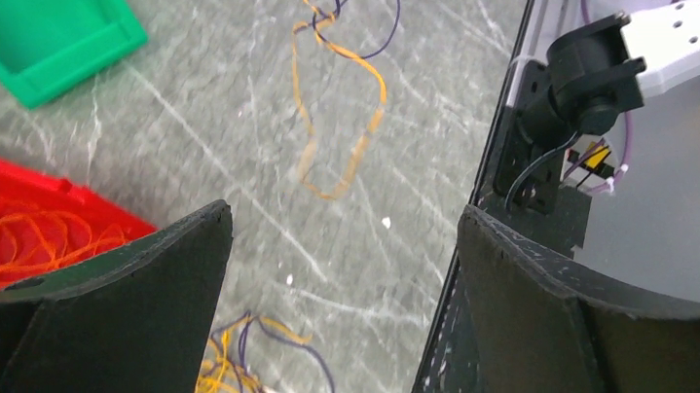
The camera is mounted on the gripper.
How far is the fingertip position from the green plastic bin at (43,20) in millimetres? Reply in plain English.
The gap between the jaw tips and the green plastic bin is about 441 mm.
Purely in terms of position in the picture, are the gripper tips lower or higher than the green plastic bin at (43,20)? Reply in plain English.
The gripper tips are lower in the picture.
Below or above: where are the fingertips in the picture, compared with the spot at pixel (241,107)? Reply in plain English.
The fingertips appear below the spot at pixel (241,107) in the picture.
